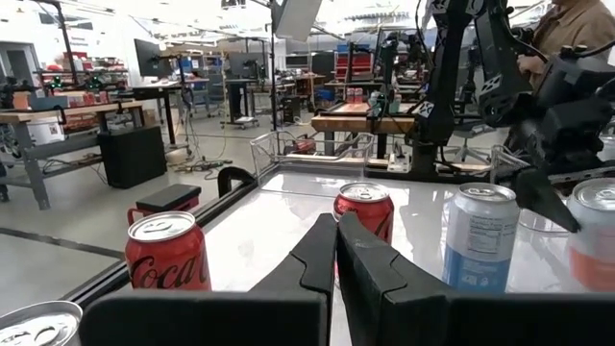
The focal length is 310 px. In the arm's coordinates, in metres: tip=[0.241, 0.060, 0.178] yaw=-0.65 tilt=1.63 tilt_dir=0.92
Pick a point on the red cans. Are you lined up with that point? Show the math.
Red cans: pixel (168, 254)
Spot straight below the gripper: below the image
Offset right in the image ≈ -0.130 m
Offset up in the image ≈ 0.125 m
Image right, in the arm's axes = (cos(yaw), sin(yaw)) = (cos(-0.65), sin(-0.65)) = (0.796, -0.605)
Image up, in the arm's axes = (-sin(yaw), cos(yaw)) = (0.605, 0.796)
Move = offset right × image right + offset up × image up = -0.130 × (0.796, -0.605) + 0.125 × (0.605, 0.796) = (-0.028, 0.178) m
Target = tip + move = (0.241, 0.060) + (-0.028, 0.178) = (0.213, 0.238) m
Length of the move = √((-0.028)² + 0.178²) = 0.180 m
Lined up (within 0.02 m)? 0.180 ≥ 0.02, so no
